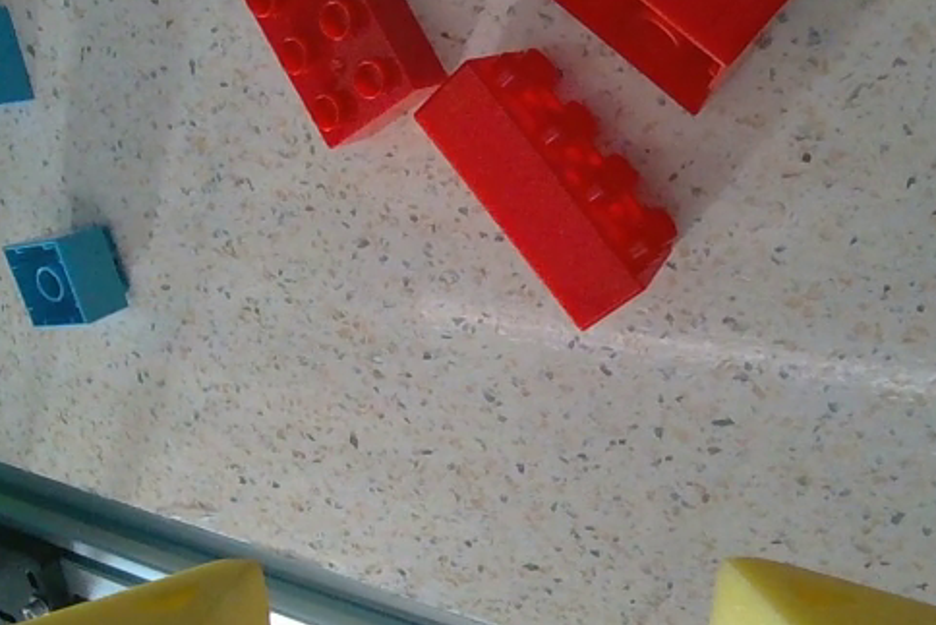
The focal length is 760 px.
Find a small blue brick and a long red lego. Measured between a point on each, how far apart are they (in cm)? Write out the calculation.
Small blue brick: at (72, 279), depth: about 26.0 cm
Long red lego: at (519, 144), depth: about 16.5 cm
Difference across the image: about 15.1 cm
Depth difference = 26.0 - 16.5 = 9.5 cm
Total distance = sqrt(difference across the image^2 + depth difference^2) = sqrt(15.1^2 + 9.5^2) = 17.8 cm
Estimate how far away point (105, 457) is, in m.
0.33
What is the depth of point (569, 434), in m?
0.22
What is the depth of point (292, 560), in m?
0.30
